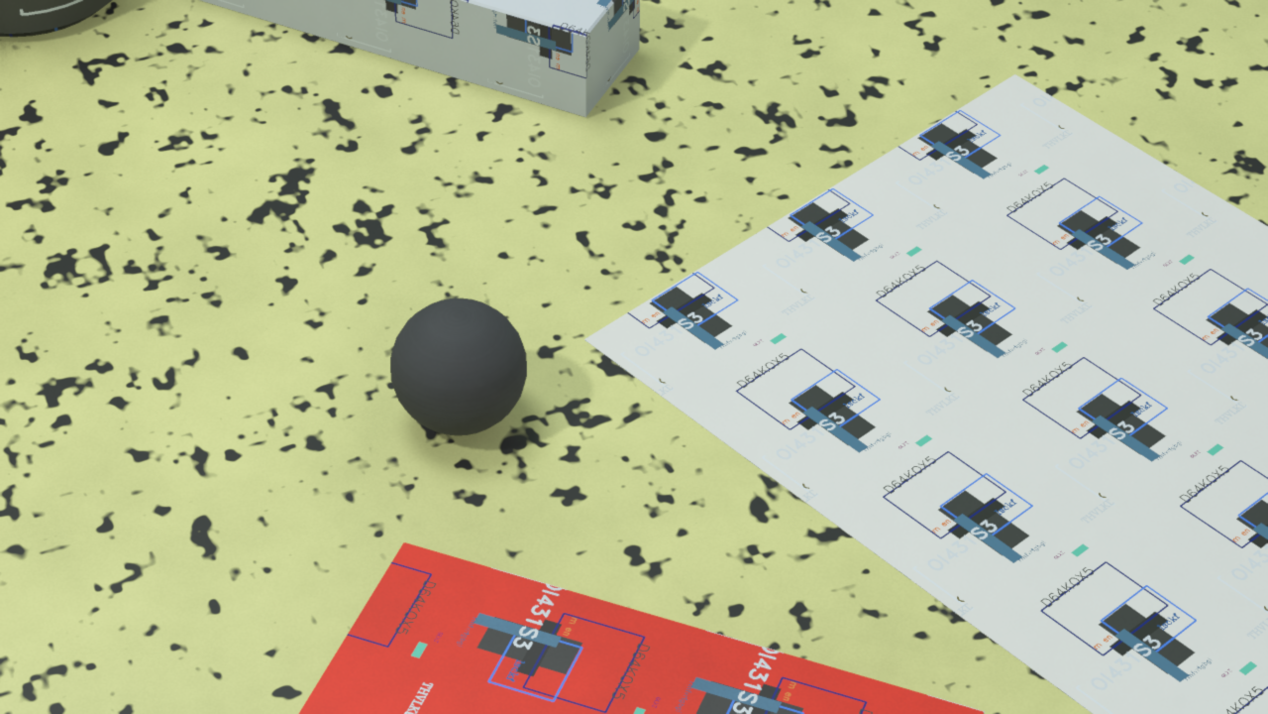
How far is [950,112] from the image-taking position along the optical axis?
3.614ft

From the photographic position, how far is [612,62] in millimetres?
1104

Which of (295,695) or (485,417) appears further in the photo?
(485,417)

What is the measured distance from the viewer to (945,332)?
1015 mm

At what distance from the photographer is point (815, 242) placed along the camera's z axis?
1048mm

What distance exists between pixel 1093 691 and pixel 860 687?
7.4 centimetres

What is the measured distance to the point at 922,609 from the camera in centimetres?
92.5

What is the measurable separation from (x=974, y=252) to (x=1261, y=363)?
104mm

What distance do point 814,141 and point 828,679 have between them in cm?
26.9

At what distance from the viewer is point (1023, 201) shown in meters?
1.06

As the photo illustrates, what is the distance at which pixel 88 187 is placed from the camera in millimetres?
1066

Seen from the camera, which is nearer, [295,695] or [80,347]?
[295,695]

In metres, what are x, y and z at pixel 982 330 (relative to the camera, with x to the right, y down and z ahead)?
(0.114, -0.009, 1.016)

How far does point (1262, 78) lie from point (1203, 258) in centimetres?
10.5

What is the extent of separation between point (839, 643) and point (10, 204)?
33.7 centimetres

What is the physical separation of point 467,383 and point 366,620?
0.302 ft

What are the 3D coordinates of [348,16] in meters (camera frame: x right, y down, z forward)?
(-0.103, -0.122, 1.116)

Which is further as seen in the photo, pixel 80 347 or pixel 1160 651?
pixel 80 347

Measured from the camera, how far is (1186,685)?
904 mm

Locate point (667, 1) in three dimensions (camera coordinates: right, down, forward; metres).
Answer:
(0.012, -0.131, 1.149)

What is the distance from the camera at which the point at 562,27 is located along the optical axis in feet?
3.53
